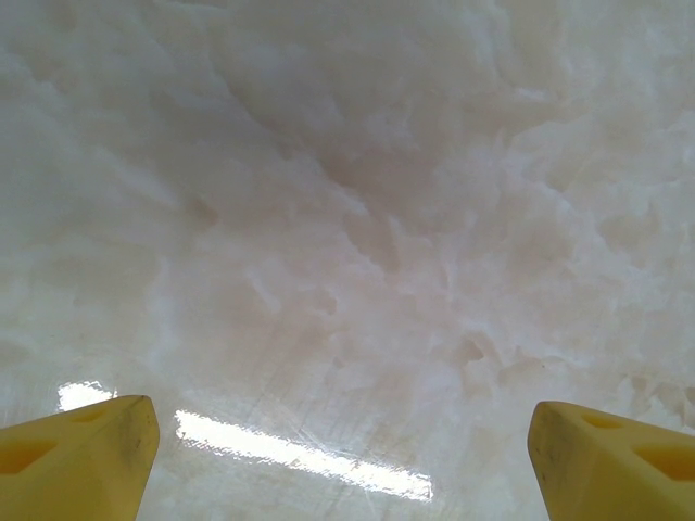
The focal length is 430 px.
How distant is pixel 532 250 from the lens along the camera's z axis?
181 millimetres

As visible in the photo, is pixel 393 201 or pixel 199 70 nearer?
pixel 199 70

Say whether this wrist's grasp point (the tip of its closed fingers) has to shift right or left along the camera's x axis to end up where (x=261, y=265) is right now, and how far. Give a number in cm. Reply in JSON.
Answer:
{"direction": "left", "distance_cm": 2.9}

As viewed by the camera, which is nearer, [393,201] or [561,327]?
[393,201]

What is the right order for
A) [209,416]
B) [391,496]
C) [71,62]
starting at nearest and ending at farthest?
1. [71,62]
2. [209,416]
3. [391,496]

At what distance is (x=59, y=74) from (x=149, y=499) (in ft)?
0.488

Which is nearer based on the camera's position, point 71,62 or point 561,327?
point 71,62

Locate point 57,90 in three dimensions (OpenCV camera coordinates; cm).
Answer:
(-8.8, -5.4, 13.1)

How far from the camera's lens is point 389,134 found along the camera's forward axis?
0.159 meters

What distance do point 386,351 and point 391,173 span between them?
7.0 cm

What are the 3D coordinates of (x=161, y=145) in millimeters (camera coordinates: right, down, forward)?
(-59, -39, 141)

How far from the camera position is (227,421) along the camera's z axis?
0.159 meters

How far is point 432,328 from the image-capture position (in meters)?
0.175

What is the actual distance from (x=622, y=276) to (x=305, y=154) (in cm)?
15.5

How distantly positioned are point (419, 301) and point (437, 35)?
10.1cm

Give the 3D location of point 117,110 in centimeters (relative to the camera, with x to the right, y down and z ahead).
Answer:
(-7.2, -5.0, 13.6)

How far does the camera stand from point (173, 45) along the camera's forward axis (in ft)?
0.451

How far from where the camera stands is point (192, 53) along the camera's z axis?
139 mm

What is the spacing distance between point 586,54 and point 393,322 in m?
0.137

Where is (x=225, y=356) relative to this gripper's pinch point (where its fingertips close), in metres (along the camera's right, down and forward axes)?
(-0.043, -0.001, 0.062)

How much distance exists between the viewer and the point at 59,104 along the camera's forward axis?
13.2 centimetres

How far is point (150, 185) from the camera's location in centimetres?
14.1

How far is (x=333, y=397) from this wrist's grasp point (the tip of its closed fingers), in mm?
77

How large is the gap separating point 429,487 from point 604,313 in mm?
112

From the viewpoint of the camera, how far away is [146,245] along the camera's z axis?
144 mm

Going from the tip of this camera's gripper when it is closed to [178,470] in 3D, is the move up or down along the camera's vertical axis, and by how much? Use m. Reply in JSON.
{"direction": "down", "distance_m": 0.042}

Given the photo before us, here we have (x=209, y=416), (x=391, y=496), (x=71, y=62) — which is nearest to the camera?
(x=71, y=62)
